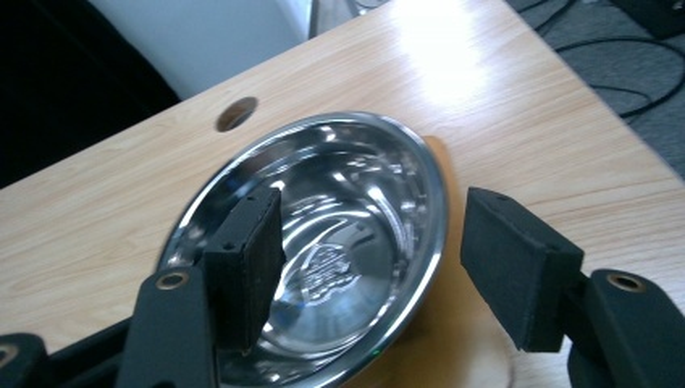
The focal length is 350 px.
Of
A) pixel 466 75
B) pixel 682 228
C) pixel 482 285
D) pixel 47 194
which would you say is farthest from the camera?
pixel 47 194

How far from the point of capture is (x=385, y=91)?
0.863ft

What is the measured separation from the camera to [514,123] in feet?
0.634

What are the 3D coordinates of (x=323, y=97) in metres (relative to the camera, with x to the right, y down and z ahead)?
(-0.015, -0.080, 0.294)

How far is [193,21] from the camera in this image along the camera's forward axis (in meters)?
1.603

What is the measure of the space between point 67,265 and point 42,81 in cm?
121.8

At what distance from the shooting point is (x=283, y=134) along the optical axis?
0.189 m

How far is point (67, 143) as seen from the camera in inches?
49.44

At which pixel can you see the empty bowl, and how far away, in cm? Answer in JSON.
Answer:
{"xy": [340, 235], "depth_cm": 18.4}

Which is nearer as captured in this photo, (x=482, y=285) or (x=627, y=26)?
(x=482, y=285)

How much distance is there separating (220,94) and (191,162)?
0.354ft

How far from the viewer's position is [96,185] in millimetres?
385

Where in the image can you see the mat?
[443, 157]

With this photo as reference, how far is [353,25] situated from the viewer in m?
0.357

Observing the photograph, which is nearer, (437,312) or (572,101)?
(437,312)

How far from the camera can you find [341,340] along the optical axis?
148 mm

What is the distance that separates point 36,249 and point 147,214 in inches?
5.99

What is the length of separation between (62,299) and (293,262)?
217 millimetres

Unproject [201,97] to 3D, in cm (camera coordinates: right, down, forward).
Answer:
(-16.6, -11.3, 41.3)
